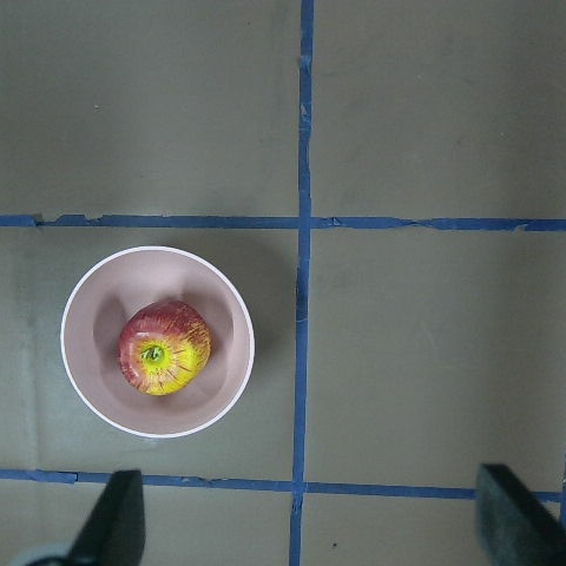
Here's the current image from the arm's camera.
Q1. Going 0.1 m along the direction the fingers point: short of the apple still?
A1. yes

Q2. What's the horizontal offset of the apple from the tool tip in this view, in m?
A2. left 0.089 m

